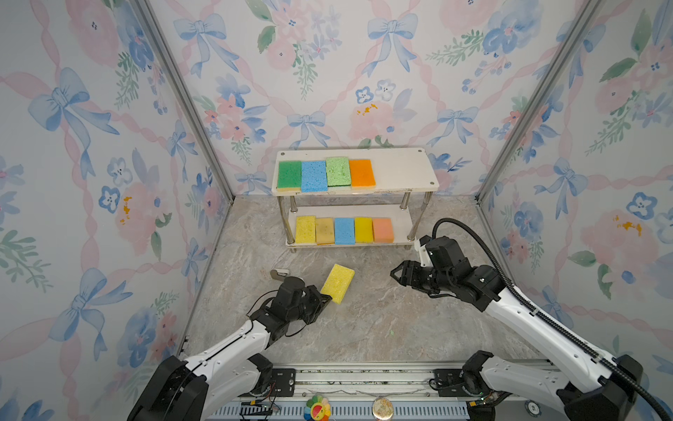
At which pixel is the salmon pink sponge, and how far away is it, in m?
(383, 228), 1.012 m
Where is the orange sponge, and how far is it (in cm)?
(362, 176), 77.8 cm
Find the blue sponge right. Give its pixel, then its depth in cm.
(344, 228), 101.9 cm
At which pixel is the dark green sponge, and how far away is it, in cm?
(289, 176), 77.0 cm
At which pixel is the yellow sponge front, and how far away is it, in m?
(364, 232), 1.001 m
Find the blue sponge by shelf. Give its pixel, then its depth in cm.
(314, 176), 78.2 cm
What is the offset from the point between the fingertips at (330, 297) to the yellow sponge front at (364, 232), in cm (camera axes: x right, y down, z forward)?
12.4, -20.7, 15.2
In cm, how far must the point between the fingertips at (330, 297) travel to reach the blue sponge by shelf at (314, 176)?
38.9
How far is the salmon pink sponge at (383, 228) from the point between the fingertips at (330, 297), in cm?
33.9
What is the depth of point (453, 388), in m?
0.745
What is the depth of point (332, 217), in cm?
105.5
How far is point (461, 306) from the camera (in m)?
0.901
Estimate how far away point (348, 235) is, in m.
0.997
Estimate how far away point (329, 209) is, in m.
1.102
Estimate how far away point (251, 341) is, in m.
0.557
